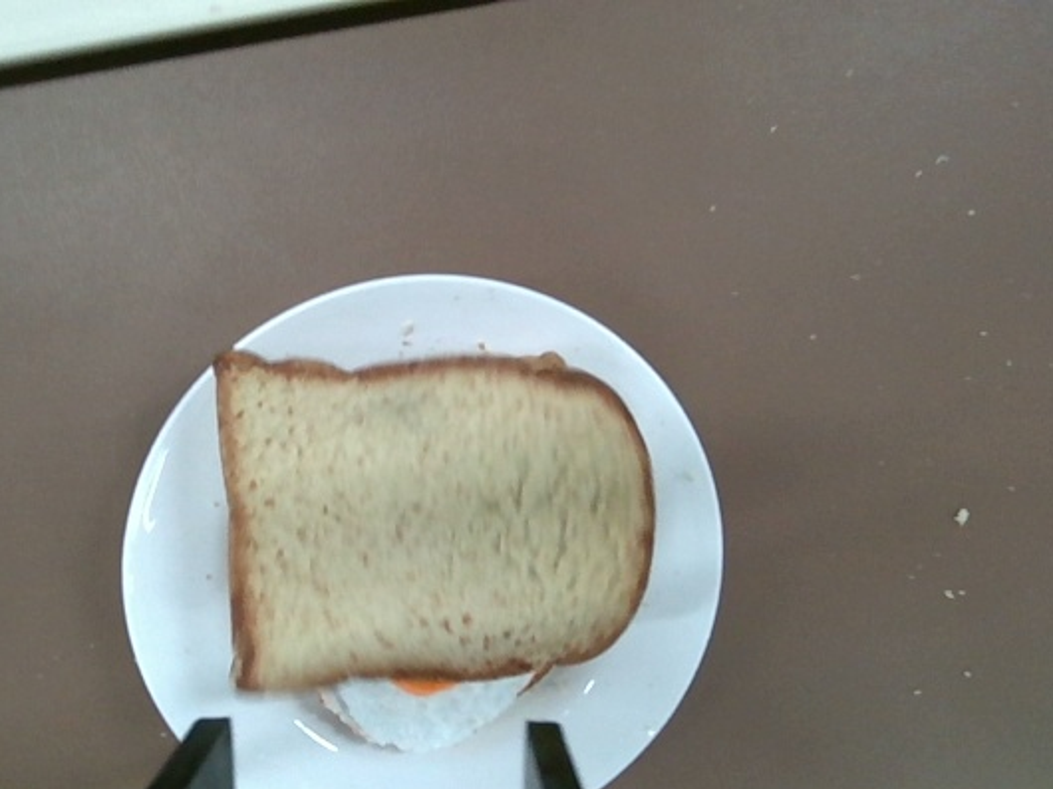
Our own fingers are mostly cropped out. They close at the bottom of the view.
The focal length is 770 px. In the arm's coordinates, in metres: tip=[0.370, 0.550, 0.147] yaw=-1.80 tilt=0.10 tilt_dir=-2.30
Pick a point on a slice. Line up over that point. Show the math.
Slice: pixel (432, 521)
Spot straight below the gripper: (373, 616)
Gap right in the image ≈ 0.020 m
Gap up in the image ≈ 0.031 m
Image right, in the arm's axes = (cos(yaw), sin(yaw)) = (cos(-1.80), sin(-1.80)) = (-0.227, -0.974)
Image up, in the arm's axes = (-sin(yaw), cos(yaw)) = (0.974, -0.227)
Move = gap right * image right + gap up * image up = 0.020 * (-0.227, -0.974) + 0.031 * (0.974, -0.227) = (0.026, -0.027) m
Goal = tip + move = (0.370, 0.550) + (0.026, -0.027) = (0.396, 0.523) m
Distance to move = sqrt(0.026^2 + (-0.027)^2) = 0.037 m
Lined up before moving (within 0.02 m)? 0.037 >= 0.02, so no
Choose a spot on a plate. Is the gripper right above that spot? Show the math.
Plate: pixel (179, 537)
Spot straight below the gripper: (373, 616)
Gap right in the image ≈ -0.069 m
Gap up in the image ≈ 0.021 m
Image right, in the arm's axes = (cos(yaw), sin(yaw)) = (cos(-1.80), sin(-1.80)) = (-0.227, -0.974)
Image up, in the arm's axes = (-sin(yaw), cos(yaw)) = (0.974, -0.227)
Move = gap right * image right + gap up * image up = -0.069 * (-0.227, -0.974) + 0.021 * (0.974, -0.227) = (0.036, 0.062) m
Goal = tip + move = (0.370, 0.550) + (0.036, 0.062) = (0.406, 0.612) m
Distance to move = sqrt(0.036^2 + 0.062^2) = 0.072 m
Lined up (within 0.02 m)? 0.072 >= 0.02, so no
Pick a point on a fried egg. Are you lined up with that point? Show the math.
Fried egg: pixel (426, 708)
Spot straight below the gripper: (373, 616)
Gap right in the image ≈ 0.020 m
Gap up in the image ≈ -0.050 m
Image right, in the arm's axes = (cos(yaw), sin(yaw)) = (cos(-1.80), sin(-1.80)) = (-0.227, -0.974)
Image up, in the arm's axes = (-sin(yaw), cos(yaw)) = (0.974, -0.227)
Move = gap right * image right + gap up * image up = 0.020 * (-0.227, -0.974) + (-0.050) * (0.974, -0.227) = (-0.053, -0.008) m
Goal = tip + move = (0.370, 0.550) + (-0.053, -0.008) = (0.317, 0.542) m
Distance to move = sqrt((-0.053)^2 + (-0.008)^2) = 0.054 m
Lined up (within 0.02 m)? 0.054 >= 0.02, so no
